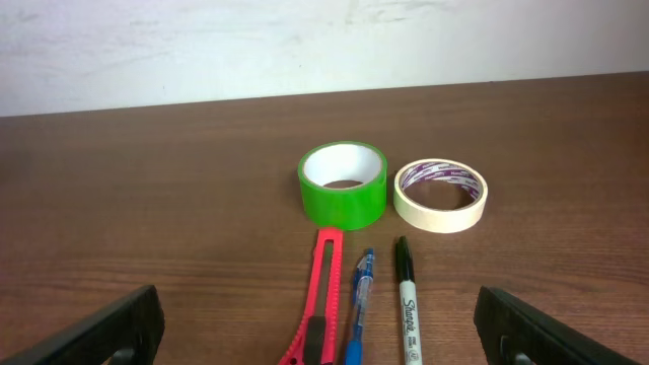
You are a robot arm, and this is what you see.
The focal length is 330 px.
camera-to-marker near (404,258) distance - 286 millimetres
the tan tape roll grasp width - 87 millimetres
straight-line distance the marker near (404,258) to the tan tape roll near (436,221) - 52 millimetres
